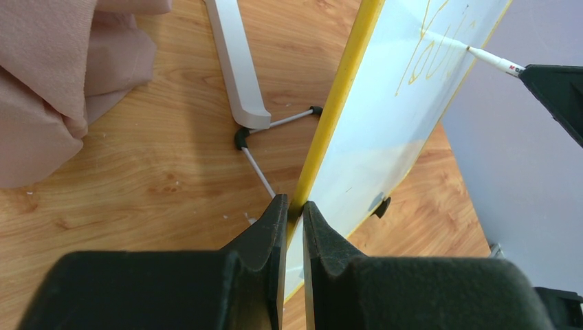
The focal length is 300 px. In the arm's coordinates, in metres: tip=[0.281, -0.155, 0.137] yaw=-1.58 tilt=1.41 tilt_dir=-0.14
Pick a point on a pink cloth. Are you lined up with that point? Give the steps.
Pink cloth: at (78, 51)
Going straight down, the gripper lands at: (295, 204)
Gap right in the picture ≈ -0.097 m
Gap up in the picture ≈ -0.003 m
Picture right, in the arm's axes = (cos(yaw), sin(yaw)) = (cos(-1.58), sin(-1.58)) = (-0.009, -1.000)
Picture up, in the arm's axes = (-sin(yaw), cos(yaw)) = (1.000, -0.009)
Move = gap right * picture right + gap up * picture up = -0.097 * (-0.009, -1.000) + (-0.003) * (1.000, -0.009) = (-0.002, 0.097) m
Target = tip + move = (0.281, -0.155) + (-0.002, 0.097) = (0.279, -0.058) m
Distance to move = sqrt((-0.002)^2 + 0.097^2) = 0.097 m
Lined up (within 0.02 m)? 0.097 >= 0.02, so no
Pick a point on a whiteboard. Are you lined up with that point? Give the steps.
Whiteboard: at (412, 69)
Going straight down, the gripper lands at: (295, 204)
Gap right in the picture ≈ 0.037 m
Gap up in the picture ≈ 0.074 m
Picture right, in the arm's axes = (cos(yaw), sin(yaw)) = (cos(-1.58), sin(-1.58)) = (-0.009, -1.000)
Picture up, in the arm's axes = (-sin(yaw), cos(yaw)) = (1.000, -0.009)
Move = gap right * picture right + gap up * picture up = 0.037 * (-0.009, -1.000) + 0.074 * (1.000, -0.009) = (0.074, -0.038) m
Target = tip + move = (0.281, -0.155) + (0.074, -0.038) = (0.355, -0.193) m
Distance to move = sqrt(0.074^2 + (-0.038)^2) = 0.083 m
Lined up (within 0.02 m)? 0.083 >= 0.02, so no
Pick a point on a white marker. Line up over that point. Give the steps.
White marker: at (509, 67)
Going straight down, the gripper lands at: (295, 204)
Gap right in the picture ≈ 0.177 m
Gap up in the picture ≈ 0.154 m
Picture right, in the arm's axes = (cos(yaw), sin(yaw)) = (cos(-1.58), sin(-1.58)) = (-0.009, -1.000)
Picture up, in the arm's axes = (-sin(yaw), cos(yaw)) = (1.000, -0.009)
Move = gap right * picture right + gap up * picture up = 0.177 * (-0.009, -1.000) + 0.154 * (1.000, -0.009) = (0.152, -0.178) m
Target = tip + move = (0.281, -0.155) + (0.152, -0.178) = (0.433, -0.333) m
Distance to move = sqrt(0.152^2 + (-0.178)^2) = 0.234 m
Already lined up (within 0.02 m)? 0.234 >= 0.02, so no
